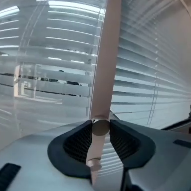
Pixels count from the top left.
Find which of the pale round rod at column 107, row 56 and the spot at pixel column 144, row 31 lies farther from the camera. The spot at pixel column 144, row 31.
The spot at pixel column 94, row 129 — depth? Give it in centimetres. About 11 centimetres.
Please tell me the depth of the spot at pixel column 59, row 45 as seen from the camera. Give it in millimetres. About 115 millimetres.
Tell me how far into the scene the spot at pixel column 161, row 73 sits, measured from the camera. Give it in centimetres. About 18 centimetres.
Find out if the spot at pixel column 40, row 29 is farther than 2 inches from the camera Yes.
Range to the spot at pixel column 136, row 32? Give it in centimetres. About 13 centimetres.
